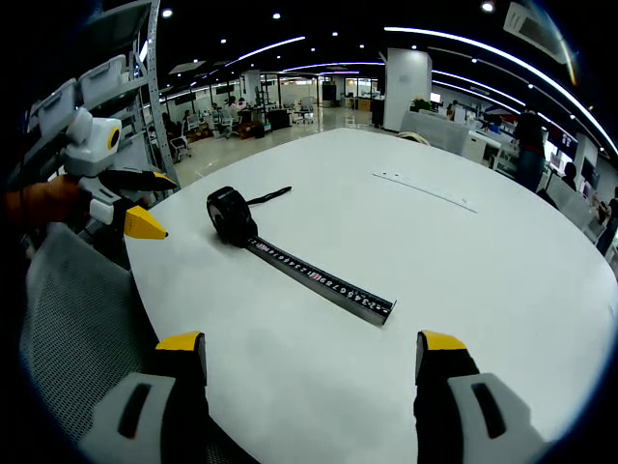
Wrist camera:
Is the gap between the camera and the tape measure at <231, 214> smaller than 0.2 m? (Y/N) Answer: N
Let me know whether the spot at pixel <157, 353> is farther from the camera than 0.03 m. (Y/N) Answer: Y
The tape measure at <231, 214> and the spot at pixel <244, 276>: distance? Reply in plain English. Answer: ~0.093 m
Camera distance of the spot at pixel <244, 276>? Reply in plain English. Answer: About 0.267 m.
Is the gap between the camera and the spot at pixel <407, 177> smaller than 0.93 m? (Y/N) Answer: Y
